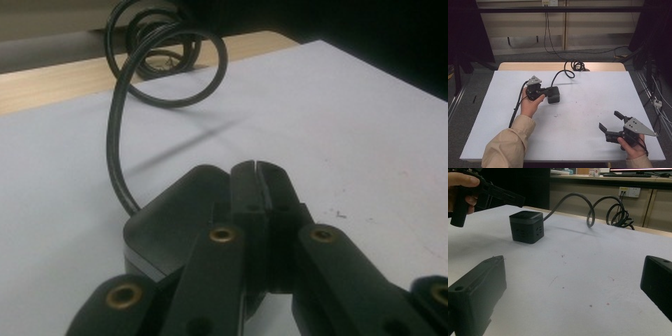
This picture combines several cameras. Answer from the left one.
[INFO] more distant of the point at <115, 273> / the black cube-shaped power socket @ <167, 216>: the point at <115, 273>
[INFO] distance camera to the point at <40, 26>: 1.207 meters
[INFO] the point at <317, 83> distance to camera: 0.378 meters
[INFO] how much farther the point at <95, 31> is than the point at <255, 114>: 1.216 meters
